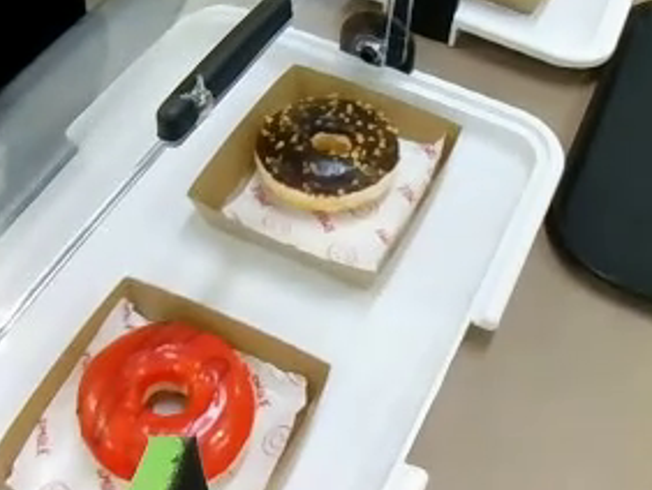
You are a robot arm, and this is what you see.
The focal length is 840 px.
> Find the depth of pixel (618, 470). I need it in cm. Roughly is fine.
~44 centimetres
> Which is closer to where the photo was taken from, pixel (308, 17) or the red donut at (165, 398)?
the red donut at (165, 398)
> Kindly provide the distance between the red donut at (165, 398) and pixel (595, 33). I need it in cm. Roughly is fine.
~47 centimetres
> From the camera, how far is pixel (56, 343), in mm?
~470 millimetres
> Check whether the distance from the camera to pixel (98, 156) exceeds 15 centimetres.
yes
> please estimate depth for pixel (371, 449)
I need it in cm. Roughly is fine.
~44 centimetres
